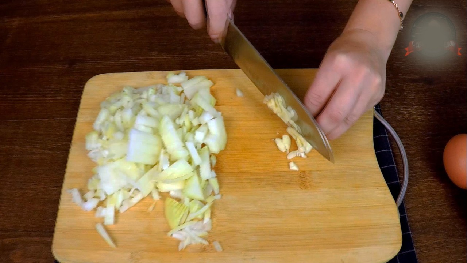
Q1. closest to cam between point column 119, row 23 and the chef's knife located at column 271, row 85?
Options: the chef's knife located at column 271, row 85 | point column 119, row 23
A1. the chef's knife located at column 271, row 85

Q2. Tell me how far into the scene point column 337, row 117 sits, measured from the camera.
Options: 76 cm | 37 cm | 159 cm | 332 cm
A2. 37 cm

Q3. How far is point column 75, row 168 from where the picture was taken?
Options: 42 cm | 91 cm
A3. 42 cm

Q4. Report the depth value at point column 37, row 219.
Options: 11 cm | 21 cm | 6 cm | 41 cm
A4. 41 cm

Q5. how far away is the chef's knife located at column 271, row 85 from point column 337, row 117
Options: 4 cm | 7 cm | 25 cm | 13 cm
A5. 7 cm

